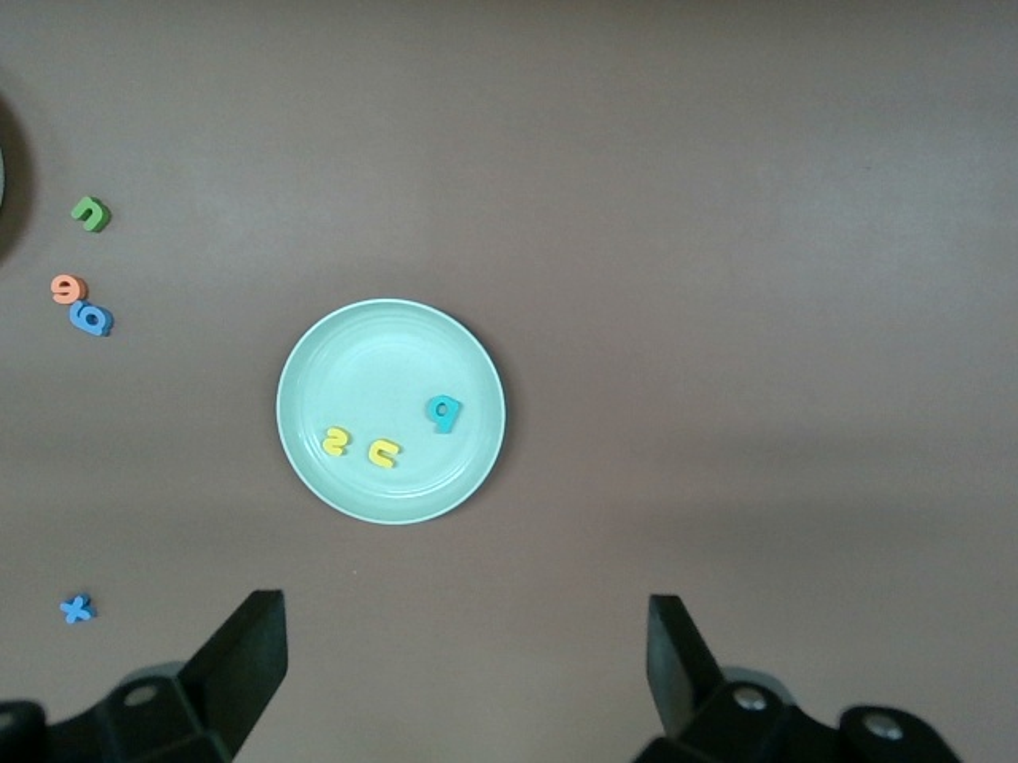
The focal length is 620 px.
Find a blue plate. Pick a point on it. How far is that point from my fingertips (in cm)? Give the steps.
Where the fingertips would meet: at (472, 607), depth ≈ 16.4 cm
Blue plate: at (384, 369), depth ≈ 54.5 cm
Forward = object depth - fingertip depth = 54.5 - 16.4 = 38.1 cm
Right of the fingertips ≈ -10.3 cm
Down from the fingertips ≈ -7.3 cm
Distance = √(forward² + right² + down²) = √(38.1² + (-10.3)² + (-7.3)²) = 40.1 cm
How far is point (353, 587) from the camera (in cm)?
58.0
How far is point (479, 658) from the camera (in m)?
0.59
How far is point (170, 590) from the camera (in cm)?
58.5
